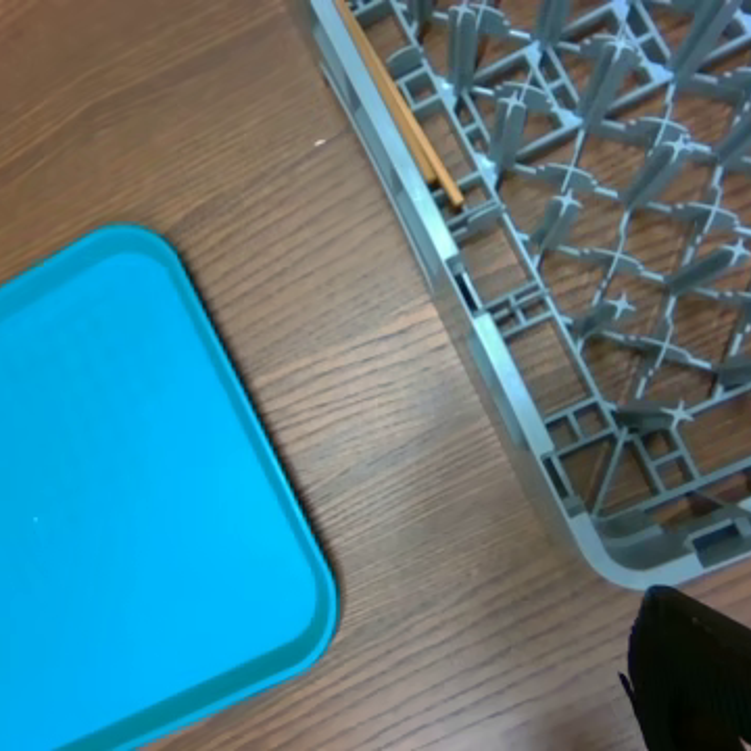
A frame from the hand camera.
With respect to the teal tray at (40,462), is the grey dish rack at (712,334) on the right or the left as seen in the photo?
Right

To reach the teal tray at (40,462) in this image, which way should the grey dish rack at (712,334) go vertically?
Down

